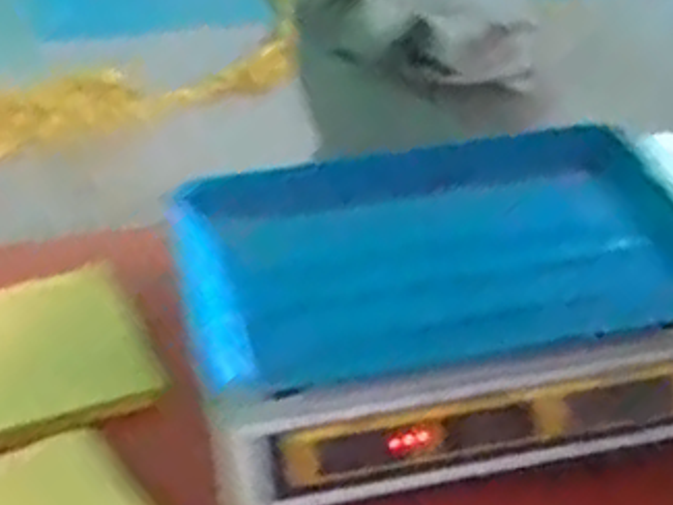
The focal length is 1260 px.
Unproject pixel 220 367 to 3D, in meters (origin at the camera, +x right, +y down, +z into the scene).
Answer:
(-0.067, 0.066, 0.732)

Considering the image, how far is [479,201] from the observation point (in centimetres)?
81.9

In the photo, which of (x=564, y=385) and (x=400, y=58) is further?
(x=400, y=58)

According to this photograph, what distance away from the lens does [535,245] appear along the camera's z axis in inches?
30.85

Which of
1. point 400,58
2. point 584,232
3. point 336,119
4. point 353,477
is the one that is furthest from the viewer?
point 336,119

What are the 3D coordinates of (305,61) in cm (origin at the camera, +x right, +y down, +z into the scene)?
(-4.9, -30.1, 199.1)

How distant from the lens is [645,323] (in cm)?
74.8

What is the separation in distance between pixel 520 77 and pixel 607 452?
1.274 m

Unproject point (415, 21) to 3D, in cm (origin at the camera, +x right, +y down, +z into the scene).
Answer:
(10.8, -31.8, 173.9)

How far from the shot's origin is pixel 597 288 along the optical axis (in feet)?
2.483

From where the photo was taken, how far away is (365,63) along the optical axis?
188.1cm

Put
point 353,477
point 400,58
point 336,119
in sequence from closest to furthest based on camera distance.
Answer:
1. point 353,477
2. point 400,58
3. point 336,119

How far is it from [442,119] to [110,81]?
1096 mm

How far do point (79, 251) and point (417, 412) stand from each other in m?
0.372

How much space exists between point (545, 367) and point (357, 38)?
1189 millimetres

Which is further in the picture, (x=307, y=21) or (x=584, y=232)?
(x=307, y=21)

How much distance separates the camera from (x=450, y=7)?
215.1 centimetres

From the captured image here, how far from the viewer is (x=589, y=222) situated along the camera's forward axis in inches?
31.12

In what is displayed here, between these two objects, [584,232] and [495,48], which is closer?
[584,232]

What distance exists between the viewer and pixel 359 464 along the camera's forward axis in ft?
2.336

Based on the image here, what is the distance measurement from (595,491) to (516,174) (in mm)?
224

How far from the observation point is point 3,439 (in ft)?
2.666

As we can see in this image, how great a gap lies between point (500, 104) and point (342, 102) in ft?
0.817
